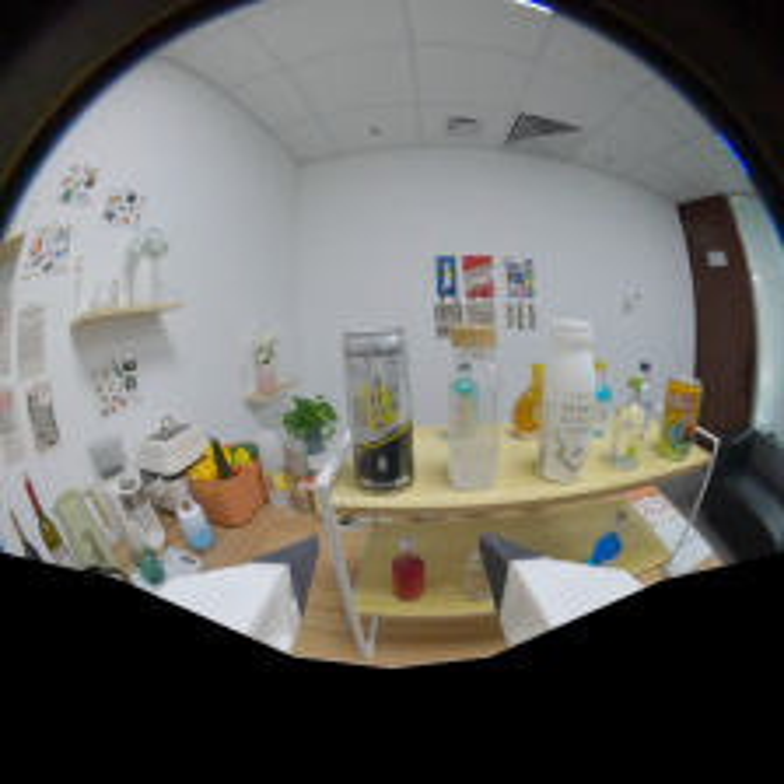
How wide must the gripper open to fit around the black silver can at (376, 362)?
49 millimetres, roughly.
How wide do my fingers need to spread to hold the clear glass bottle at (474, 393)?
It measures about 38 millimetres.
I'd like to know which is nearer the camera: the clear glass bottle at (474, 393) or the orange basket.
The clear glass bottle.
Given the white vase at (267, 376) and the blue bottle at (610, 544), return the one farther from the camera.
Probably the white vase.
